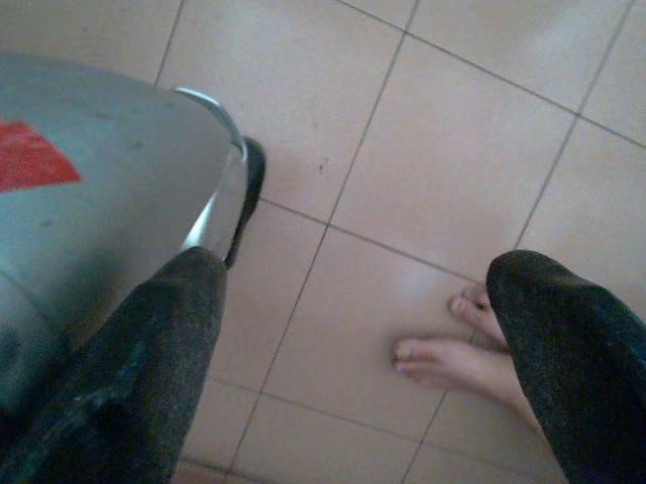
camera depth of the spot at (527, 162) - 63.1 cm
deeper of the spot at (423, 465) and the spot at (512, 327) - the spot at (423, 465)
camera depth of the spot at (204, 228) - 16.4 cm
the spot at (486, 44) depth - 58.8 cm
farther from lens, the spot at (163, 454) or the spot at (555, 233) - the spot at (555, 233)
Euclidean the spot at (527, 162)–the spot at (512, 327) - 62.0 cm
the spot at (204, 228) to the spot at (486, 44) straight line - 57.8 cm
